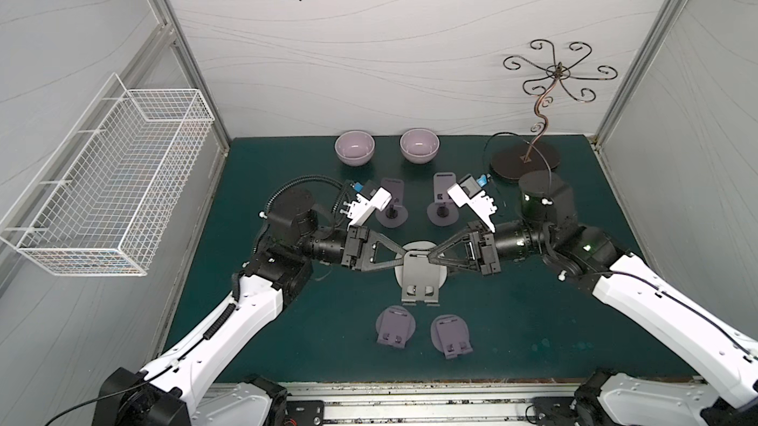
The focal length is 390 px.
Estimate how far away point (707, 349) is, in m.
0.43
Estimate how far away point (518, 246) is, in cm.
58.8
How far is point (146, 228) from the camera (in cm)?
60.9
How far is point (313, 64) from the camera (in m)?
1.07
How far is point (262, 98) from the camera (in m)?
1.14
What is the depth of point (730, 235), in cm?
79.3
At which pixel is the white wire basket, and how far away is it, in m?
(107, 196), 0.704 m
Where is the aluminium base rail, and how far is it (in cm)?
(361, 417), 76.5 cm
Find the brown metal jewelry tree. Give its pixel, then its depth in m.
(530, 158), 1.166 m
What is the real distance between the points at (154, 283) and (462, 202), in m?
0.76
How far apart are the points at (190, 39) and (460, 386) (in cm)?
103.9
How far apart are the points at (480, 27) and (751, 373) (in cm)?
83.2
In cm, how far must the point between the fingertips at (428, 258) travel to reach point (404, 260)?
4.0
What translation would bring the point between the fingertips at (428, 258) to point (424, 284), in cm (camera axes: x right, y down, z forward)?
-0.8, 4.2, 0.2
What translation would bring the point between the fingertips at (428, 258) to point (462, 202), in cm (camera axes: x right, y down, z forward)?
4.9, -9.0, -2.2
